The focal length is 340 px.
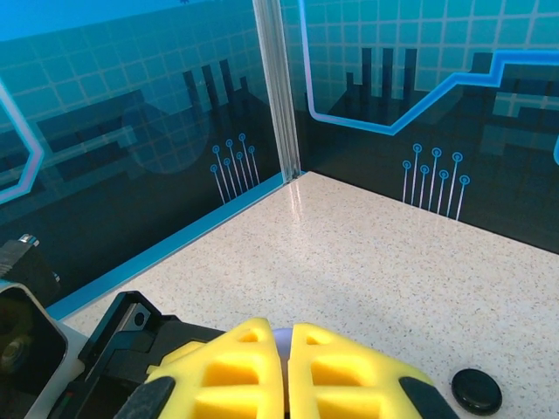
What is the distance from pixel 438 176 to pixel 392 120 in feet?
0.44

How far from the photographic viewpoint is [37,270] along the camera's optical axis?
0.362ft

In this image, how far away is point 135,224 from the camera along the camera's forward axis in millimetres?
692

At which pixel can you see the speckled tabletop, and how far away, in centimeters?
(384,253), 59.4 centimeters

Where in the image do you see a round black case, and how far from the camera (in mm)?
[476, 390], 371 mm

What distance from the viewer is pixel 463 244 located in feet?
1.92

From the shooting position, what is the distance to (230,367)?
72mm

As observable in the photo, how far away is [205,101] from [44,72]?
28.1cm

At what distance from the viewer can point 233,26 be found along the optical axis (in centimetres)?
69.4

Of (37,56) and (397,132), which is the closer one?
(37,56)

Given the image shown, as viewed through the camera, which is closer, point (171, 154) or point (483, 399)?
point (483, 399)

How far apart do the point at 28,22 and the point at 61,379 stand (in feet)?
1.85

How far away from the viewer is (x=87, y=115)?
1.869ft

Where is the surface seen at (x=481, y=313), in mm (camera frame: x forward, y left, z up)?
(468, -278, -140)

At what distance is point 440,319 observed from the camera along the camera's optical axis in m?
0.47

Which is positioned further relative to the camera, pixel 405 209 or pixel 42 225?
pixel 405 209

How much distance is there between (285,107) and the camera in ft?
2.71

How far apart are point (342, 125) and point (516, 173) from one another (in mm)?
342

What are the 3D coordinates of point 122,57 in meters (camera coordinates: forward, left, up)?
(0.577, 0.269, 0.266)

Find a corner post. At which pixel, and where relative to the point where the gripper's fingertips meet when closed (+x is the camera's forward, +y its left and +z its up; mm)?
[278, 87], offset (702, 7, 327)
